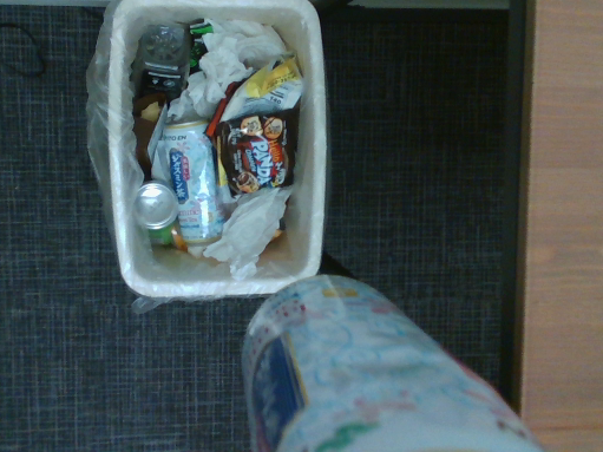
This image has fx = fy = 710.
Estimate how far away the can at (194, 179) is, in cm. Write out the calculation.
Actual span ≈ 11.8 cm
Edges: (182, 124), (208, 240)
Apparent span = √((208 - 182)² + (240 - 124)²) = 119 px
Depth = focal length · actual span / apparent span = 710 · 11.8 / 119 = 70.4 cm
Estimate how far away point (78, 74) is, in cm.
82.4
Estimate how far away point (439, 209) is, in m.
0.912
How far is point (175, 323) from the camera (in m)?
0.864
